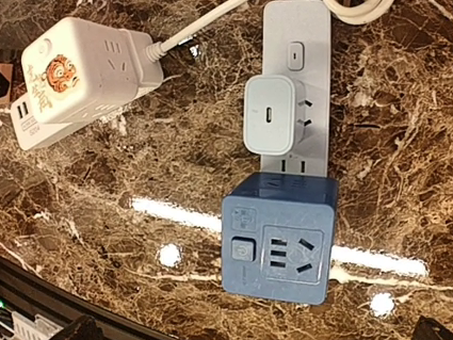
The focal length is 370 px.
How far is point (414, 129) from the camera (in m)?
0.24
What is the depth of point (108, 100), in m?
0.22
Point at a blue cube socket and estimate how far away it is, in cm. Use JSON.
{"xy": [279, 215], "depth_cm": 18.2}
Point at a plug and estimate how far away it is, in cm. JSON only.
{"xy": [274, 98], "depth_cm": 19.1}
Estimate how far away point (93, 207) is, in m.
0.32
